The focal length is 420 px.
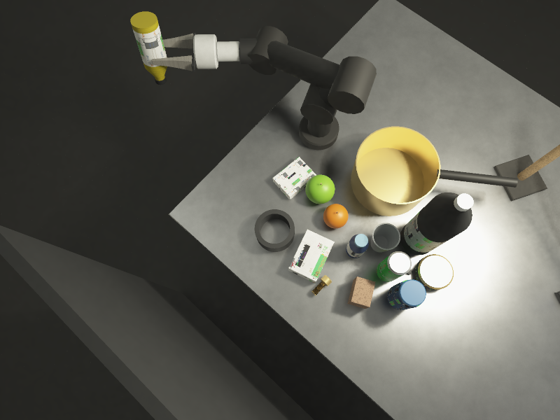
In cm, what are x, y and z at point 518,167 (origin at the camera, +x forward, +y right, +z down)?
(110.4, 62.1, -11.0)

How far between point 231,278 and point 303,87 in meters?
0.893

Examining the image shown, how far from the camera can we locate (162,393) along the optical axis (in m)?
0.599

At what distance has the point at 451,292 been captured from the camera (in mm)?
1035

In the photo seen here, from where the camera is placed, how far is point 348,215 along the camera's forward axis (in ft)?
3.601

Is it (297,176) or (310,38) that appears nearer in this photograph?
(297,176)

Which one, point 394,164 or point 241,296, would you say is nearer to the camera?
point 394,164

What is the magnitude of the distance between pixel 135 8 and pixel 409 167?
5.817 ft

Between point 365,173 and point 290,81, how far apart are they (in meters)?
1.060

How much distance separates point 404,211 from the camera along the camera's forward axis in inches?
41.96

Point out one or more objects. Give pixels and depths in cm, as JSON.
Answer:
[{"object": "box", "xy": [311, 256], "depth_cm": 103.0}, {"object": "bottle", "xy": [437, 222], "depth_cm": 83.6}, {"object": "can", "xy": [434, 272], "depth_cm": 101.5}]

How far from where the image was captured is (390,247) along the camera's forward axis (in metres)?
1.028

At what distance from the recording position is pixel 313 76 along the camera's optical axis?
94.8 cm

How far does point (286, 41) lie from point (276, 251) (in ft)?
1.774

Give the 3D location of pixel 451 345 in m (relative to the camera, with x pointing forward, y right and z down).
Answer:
(1.001, 0.404, 0.320)

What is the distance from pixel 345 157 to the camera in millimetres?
1143

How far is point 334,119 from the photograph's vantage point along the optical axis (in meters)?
1.137

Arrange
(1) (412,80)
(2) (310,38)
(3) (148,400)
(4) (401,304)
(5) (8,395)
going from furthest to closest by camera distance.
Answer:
(2) (310,38) > (5) (8,395) > (1) (412,80) > (4) (401,304) > (3) (148,400)
